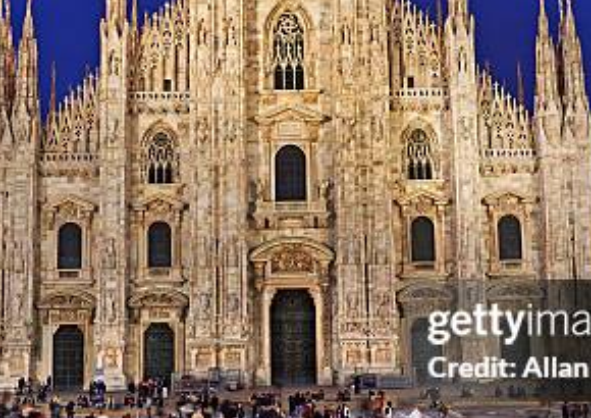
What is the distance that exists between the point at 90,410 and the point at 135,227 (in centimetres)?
1227

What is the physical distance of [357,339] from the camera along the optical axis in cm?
5068

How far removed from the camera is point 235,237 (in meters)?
51.3

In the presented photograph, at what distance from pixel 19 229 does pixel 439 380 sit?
901 inches

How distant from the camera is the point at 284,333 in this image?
5279cm

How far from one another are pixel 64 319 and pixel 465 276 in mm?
20967

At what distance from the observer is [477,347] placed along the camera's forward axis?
52.0m

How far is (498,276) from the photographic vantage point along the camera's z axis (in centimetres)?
5289

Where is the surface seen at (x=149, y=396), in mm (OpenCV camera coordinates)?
(-6534, 8399, 45015)

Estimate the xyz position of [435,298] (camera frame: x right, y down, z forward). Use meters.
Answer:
(7.26, 4.65, 52.17)

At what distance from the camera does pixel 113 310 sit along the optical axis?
50.9 m

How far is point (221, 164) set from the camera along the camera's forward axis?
51.7 metres

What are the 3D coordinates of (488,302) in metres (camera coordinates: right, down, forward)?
(9.96, 4.84, 51.93)

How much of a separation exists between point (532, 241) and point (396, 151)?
8.65 metres

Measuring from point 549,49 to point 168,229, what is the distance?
74.7 ft

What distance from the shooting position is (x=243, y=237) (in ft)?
169

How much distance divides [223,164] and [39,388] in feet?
47.5

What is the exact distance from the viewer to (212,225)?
5135 cm
